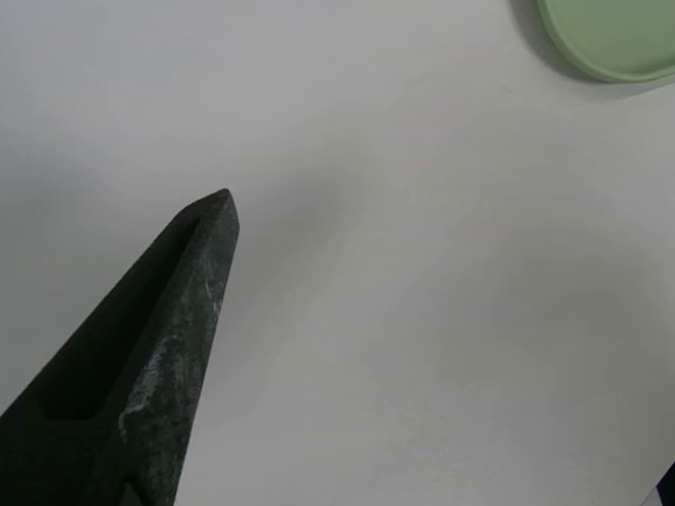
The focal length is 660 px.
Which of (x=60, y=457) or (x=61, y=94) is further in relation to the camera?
(x=61, y=94)

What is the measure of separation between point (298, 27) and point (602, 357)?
0.554 ft

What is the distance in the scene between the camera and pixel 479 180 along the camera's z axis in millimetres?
243

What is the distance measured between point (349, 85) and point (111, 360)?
17.2cm

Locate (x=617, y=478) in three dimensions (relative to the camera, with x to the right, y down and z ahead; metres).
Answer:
(0.109, 0.089, 0.247)

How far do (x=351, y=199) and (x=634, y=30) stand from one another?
12.7cm

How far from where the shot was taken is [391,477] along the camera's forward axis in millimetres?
246

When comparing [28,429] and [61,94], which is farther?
[61,94]

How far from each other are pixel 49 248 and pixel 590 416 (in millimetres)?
206

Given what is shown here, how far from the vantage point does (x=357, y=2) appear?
0.241 m

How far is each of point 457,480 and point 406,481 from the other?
19mm

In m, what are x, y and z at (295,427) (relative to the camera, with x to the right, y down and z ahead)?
(-0.014, 0.063, 0.246)

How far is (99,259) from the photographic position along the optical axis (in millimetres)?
244

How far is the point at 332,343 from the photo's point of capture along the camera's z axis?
245 millimetres

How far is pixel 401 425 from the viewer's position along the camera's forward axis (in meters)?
0.246

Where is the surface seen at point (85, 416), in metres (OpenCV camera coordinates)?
(-0.029, 0.019, 0.083)

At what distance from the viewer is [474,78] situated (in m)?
0.242

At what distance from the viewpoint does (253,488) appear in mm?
246

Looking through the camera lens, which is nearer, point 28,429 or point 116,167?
point 28,429

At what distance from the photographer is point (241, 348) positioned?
0.803 feet
